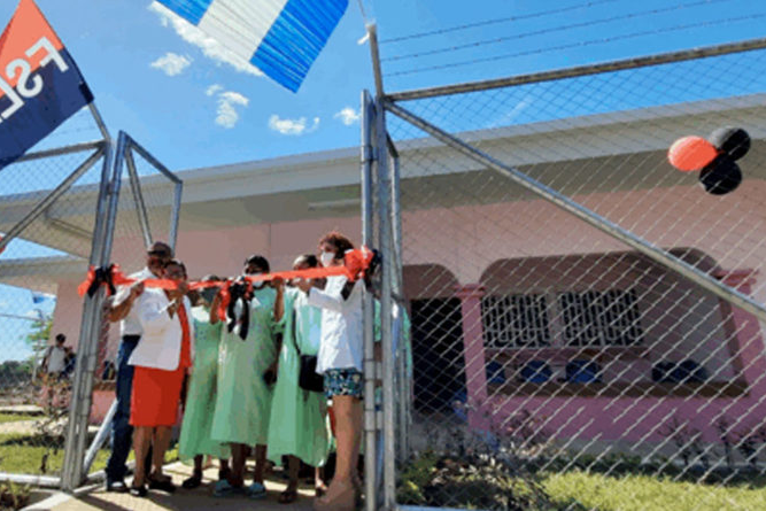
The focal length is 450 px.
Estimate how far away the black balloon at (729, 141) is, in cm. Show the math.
Endpoints: (708, 139), (751, 139)
True size ≈ 28.0 cm
Size in pixels = 751 − 708 = 43 px
Depth = focal length × true size ÷ size in pixels = 450 × 28.0 ÷ 43 = 293.0 cm
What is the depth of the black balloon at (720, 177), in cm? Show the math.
Endpoints: (704, 190), (738, 164)
True size ≈ 29.3 cm
Size in pixels = √((738 − 704)² + (190 − 164)²) = 43 px
Depth = focal length × true size ÷ size in pixels = 450 × 29.3 ÷ 43 = 306.6 cm
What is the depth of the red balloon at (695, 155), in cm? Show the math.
Endpoints: (667, 153), (718, 153)
True size ≈ 33.6 cm
Size in pixels = 718 − 667 = 51 px
Depth = focal length × true size ÷ size in pixels = 450 × 33.6 ÷ 51 = 296.5 cm
